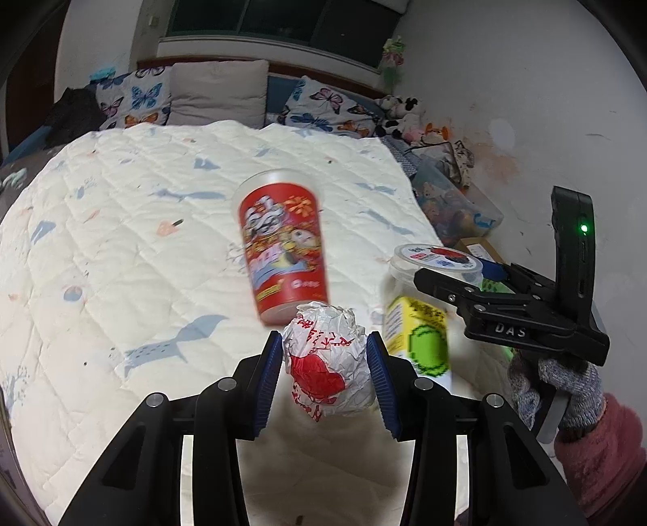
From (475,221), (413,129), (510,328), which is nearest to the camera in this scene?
(510,328)

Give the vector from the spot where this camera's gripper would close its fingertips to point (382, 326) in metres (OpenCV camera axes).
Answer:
(0.059, 0.016, 0.108)

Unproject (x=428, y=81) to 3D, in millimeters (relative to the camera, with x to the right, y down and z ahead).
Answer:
(745, -1366, 1243)

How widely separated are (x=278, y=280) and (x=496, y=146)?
1335 millimetres

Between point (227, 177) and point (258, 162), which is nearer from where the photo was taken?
point (227, 177)

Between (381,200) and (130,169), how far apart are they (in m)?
0.43

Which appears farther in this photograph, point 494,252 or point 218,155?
point 494,252

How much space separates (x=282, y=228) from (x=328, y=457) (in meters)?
0.17

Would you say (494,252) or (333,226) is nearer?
(333,226)

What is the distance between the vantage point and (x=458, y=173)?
1078 mm

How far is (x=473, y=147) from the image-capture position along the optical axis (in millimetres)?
1037

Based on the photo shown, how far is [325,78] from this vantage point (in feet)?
4.67

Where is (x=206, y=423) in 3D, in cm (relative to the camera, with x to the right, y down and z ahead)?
(-3.2, 4.0, 5.4)

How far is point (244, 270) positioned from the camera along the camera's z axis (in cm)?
23.1

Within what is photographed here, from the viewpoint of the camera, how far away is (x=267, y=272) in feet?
0.56

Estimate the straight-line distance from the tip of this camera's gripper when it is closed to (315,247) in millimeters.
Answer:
84

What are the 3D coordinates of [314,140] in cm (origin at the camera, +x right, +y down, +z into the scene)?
(-1.8, -29.6, 49.0)

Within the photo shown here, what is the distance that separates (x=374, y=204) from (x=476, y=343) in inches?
10.48

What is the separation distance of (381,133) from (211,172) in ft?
4.87

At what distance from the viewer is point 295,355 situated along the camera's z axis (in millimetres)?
104

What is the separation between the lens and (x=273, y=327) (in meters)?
0.20

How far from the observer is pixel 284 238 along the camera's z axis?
0.590 feet

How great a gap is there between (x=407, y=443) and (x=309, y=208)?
0.22 meters

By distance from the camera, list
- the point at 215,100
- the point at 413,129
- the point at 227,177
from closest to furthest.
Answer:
the point at 227,177 → the point at 215,100 → the point at 413,129

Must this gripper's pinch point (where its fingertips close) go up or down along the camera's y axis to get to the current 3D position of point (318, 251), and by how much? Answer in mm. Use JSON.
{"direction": "up", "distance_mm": 54}

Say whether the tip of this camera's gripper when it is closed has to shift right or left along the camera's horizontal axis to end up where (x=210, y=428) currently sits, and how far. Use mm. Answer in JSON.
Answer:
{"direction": "left", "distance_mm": 30}

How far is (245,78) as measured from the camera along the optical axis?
1035 mm
